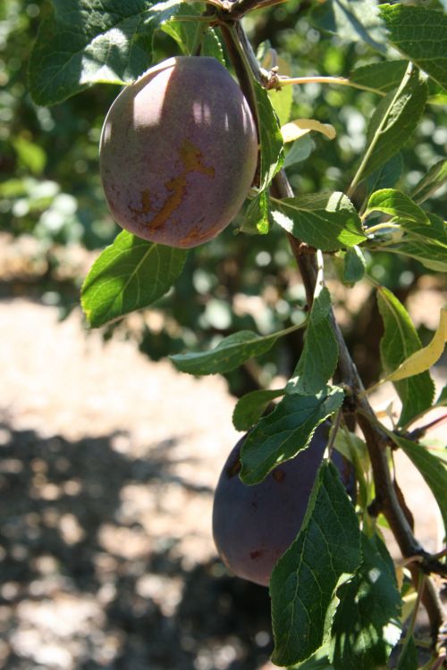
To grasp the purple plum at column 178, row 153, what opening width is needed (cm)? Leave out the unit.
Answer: 4.5
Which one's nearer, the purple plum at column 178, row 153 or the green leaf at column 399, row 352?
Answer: purple plum
